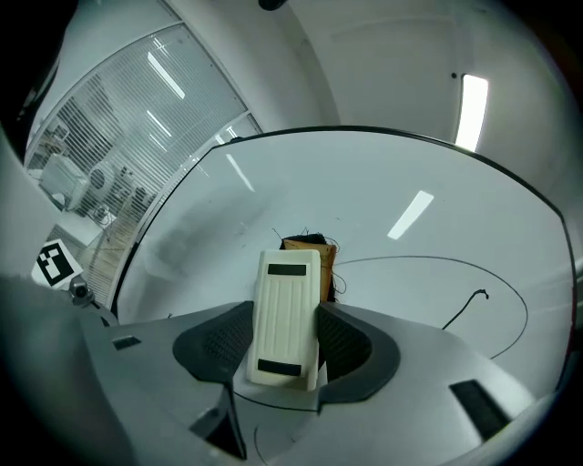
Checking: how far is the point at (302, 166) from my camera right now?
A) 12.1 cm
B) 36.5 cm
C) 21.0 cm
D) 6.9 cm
C
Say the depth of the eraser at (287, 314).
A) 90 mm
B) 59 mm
A
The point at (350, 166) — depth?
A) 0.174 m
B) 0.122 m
A
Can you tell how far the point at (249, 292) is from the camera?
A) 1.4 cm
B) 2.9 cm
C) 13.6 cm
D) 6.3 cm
C
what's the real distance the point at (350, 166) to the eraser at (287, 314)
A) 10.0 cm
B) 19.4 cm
B
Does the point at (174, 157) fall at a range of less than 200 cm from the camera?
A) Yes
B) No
A
